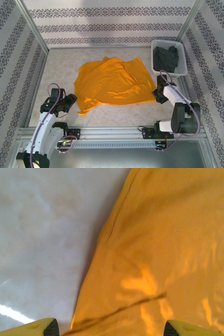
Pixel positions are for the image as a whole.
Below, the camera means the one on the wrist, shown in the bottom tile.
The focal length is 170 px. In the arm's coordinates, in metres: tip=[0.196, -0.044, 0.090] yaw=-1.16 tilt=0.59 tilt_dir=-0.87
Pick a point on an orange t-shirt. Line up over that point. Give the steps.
Orange t-shirt: at (168, 246)
Spot straight below the gripper: (63, 279)
Gap right in the image ≈ 0.132 m
Gap up in the image ≈ 0.021 m
Image right, in the arm's axes = (cos(yaw), sin(yaw)) = (cos(-1.16), sin(-1.16)) = (0.399, -0.917)
Image up, in the arm's axes = (-sin(yaw), cos(yaw)) = (0.917, 0.399)
Move = gap right * image right + gap up * image up = 0.132 * (0.399, -0.917) + 0.021 * (0.917, 0.399) = (0.072, -0.113) m
Target = tip + move = (0.196, -0.044) + (0.072, -0.113) = (0.268, -0.157) m
Length of the move = sqrt(0.072^2 + (-0.113)^2) = 0.134 m
Lined up already (within 0.02 m)? 0.134 >= 0.02, so no
